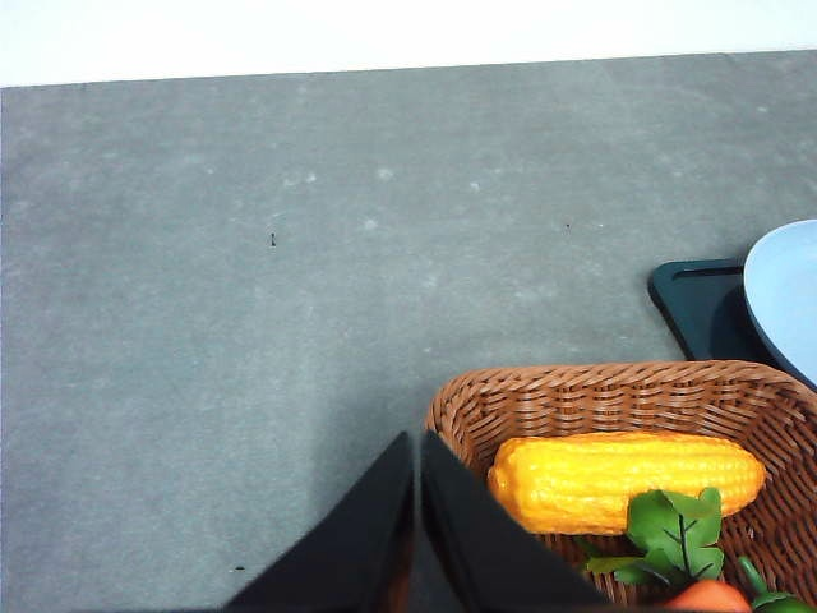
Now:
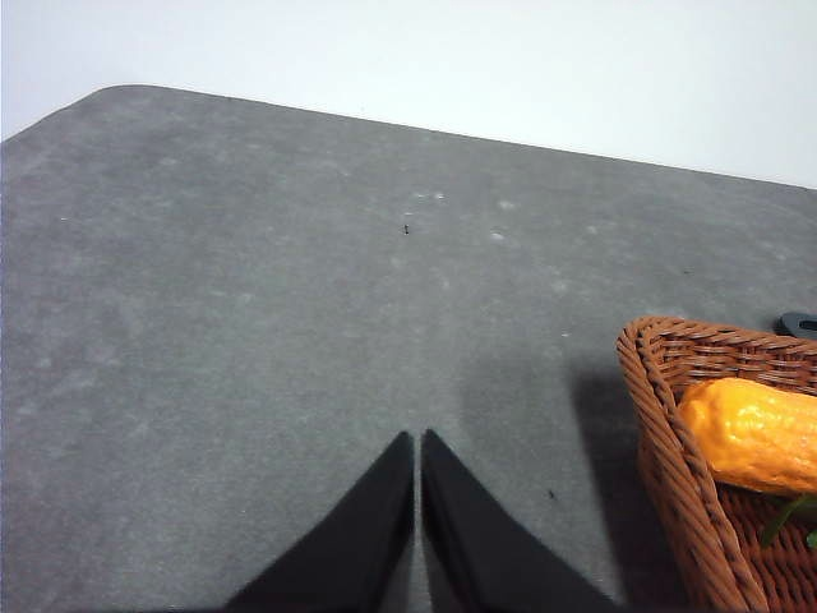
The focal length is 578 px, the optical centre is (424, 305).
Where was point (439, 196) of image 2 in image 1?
[312, 177]
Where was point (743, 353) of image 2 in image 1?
[563, 393]
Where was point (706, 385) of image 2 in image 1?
[507, 454]
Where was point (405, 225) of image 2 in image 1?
[272, 233]
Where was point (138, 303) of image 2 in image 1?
out of view
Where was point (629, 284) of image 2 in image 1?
[505, 258]
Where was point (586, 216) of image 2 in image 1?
[471, 167]
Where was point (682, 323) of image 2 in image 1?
[496, 375]
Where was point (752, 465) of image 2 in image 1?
[553, 527]
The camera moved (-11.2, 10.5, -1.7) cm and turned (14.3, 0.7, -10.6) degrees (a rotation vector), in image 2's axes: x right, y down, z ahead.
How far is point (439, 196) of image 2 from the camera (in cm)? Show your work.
Match in image 1: (312, 177)
Lens distortion: small
Corrected for the turn = (312, 177) rotated by (-14.3, -0.7, 10.6) degrees = (320, 304)
Shift in x = 320 - 439 = -119 px
Pixels from centre = 320 - 424 = -104 px
Depth = (focal length * move right - pixels from centre * move ahead) / shift = (578 * (-11.2) - (-104) * (-1.7)) / (-119) = (-6473.6 - 176.8) / (-119) = -6650.4 / (-119) = 55.9 cm
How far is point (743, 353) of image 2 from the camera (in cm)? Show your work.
Match in image 1: (563, 393)
Lens distortion: small
Corrected for the turn = (563, 393) rotated by (-14.3, -0.7, 10.6) degrees = (532, 575)
Shift in y = 575 - 353 = 222 px
Pixels from centre = 575 - 305 = 270 px
Depth = (focal length * move down - pixels from centre * move ahead) / shift = (578 * 10.5 - 270 * (-1.7)) / 222 = (6069 - (-459)) / 222 = 6528 / 222 = 29.4 cm
